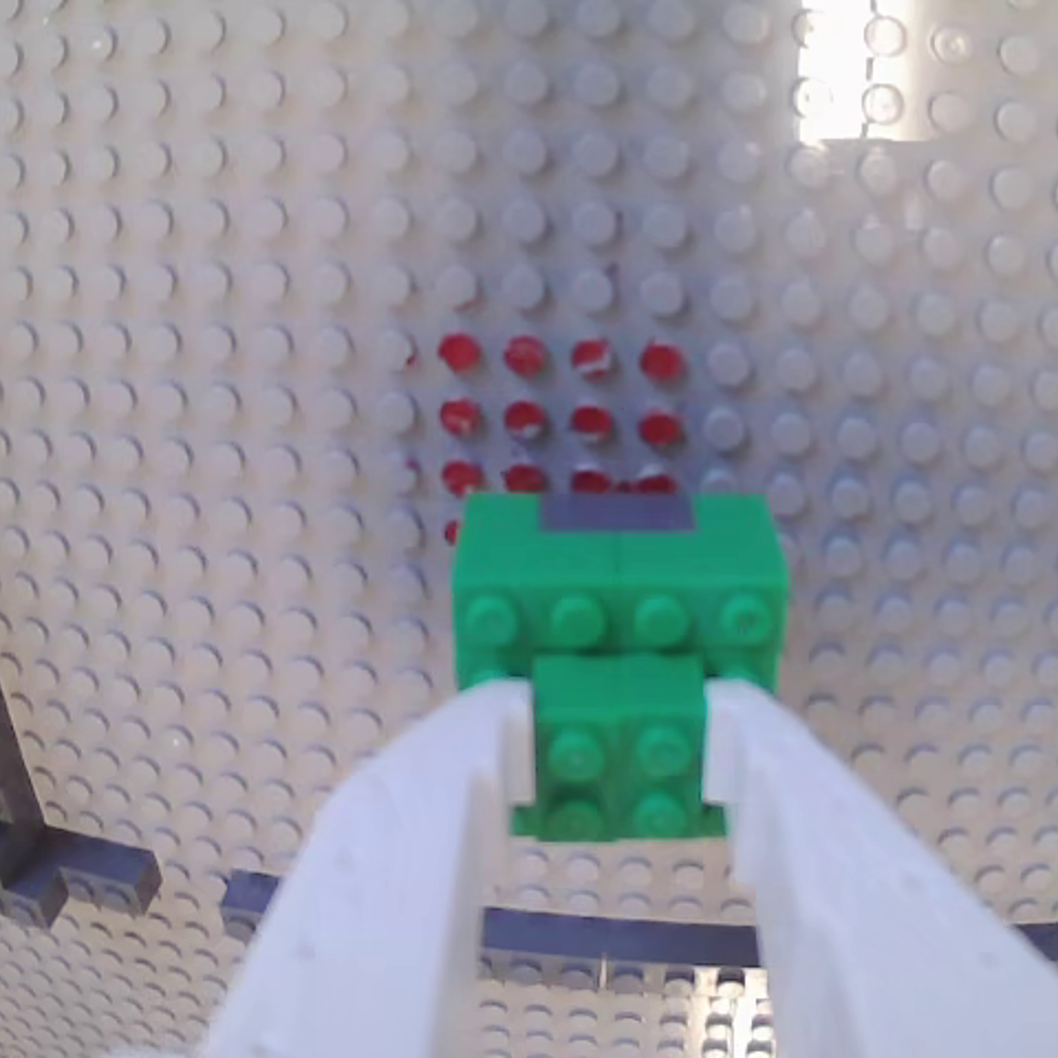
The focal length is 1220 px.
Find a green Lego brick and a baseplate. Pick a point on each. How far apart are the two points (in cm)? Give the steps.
Green Lego brick: at (622, 717), depth ≈ 11.2 cm
Baseplate: at (289, 274), depth ≈ 14.7 cm
Difference across the image ≈ 6.3 cm
Depth difference = 14.7 - 11.2 = 3.5 cm
Distance = √(difference across the image² + depth difference²) = √(6.3² + 3.5²) = 7.2 cm
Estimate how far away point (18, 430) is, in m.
0.163
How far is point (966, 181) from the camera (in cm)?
13.2
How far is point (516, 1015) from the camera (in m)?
0.201
